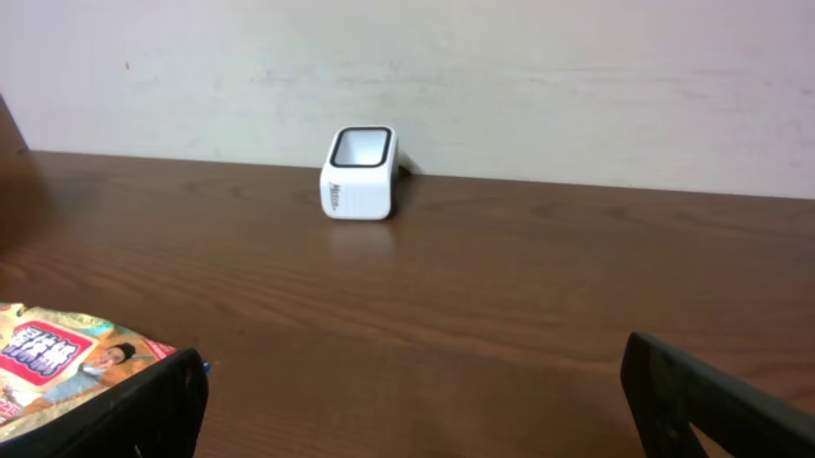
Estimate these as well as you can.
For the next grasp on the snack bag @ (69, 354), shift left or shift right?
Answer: left
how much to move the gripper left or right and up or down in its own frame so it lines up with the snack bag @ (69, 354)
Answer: left by 24.2 cm; down by 13.5 cm
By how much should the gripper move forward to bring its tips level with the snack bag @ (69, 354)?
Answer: 15.6 cm
